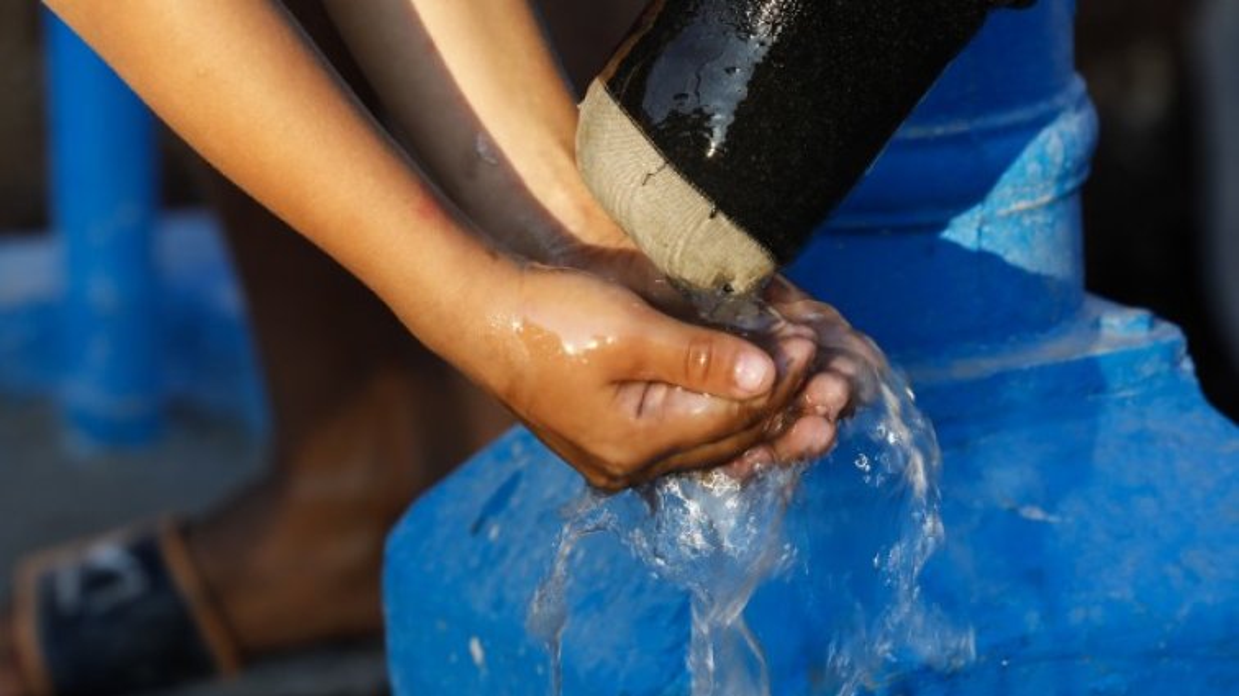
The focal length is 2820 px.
Q: Can you tell how far the blue painted pipe at (104, 246) is from the camera? No need to be exact.
A: 6 feet.
